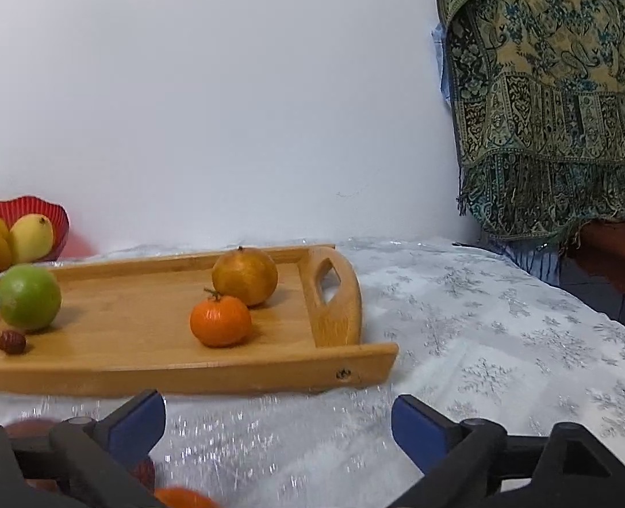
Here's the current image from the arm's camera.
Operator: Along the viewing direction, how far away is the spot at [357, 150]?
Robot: around 76.9 centimetres
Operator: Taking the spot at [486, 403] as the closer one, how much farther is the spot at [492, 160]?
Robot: around 42.1 centimetres
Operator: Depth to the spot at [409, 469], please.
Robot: around 18.2 centimetres
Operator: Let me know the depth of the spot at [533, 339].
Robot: around 30.3 centimetres
